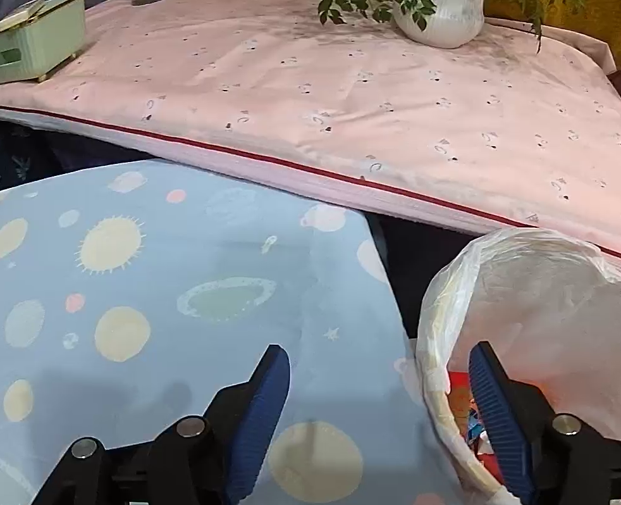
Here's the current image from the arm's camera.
pixel (614, 294) range from camera: 27.7 cm.
line length pixel (341, 335) to pixel (293, 132): 19.4 cm.
farther one between pixel (380, 456) and pixel (320, 27): Pixel (320, 27).
depth diff pixel (522, 355) - pixel (341, 335): 12.9 cm.
lens-to-pixel (222, 62) distance: 47.6 cm.
pixel (293, 132) depth: 35.1 cm.
